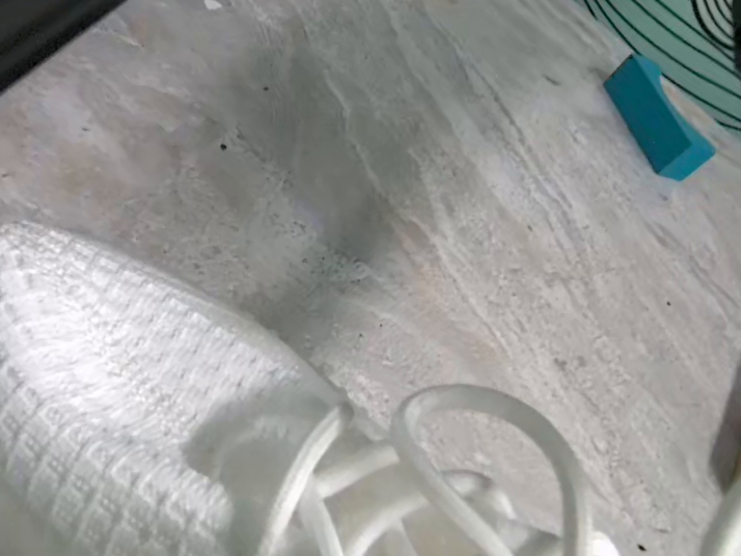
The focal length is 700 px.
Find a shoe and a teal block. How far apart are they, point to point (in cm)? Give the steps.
Shoe: pixel (184, 510), depth: about 12.9 cm
Teal block: pixel (675, 147), depth: about 41.5 cm
Gap across the image: about 28.2 cm
Depth gap = 41.5 - 12.9 = 28.6 cm
Total distance = sqrt(gap across the image^2 + depth gap^2) = sqrt(28.2^2 + 28.6^2) = 40.2 cm
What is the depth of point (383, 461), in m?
0.141
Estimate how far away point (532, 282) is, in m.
0.302
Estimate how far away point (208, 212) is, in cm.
24.0
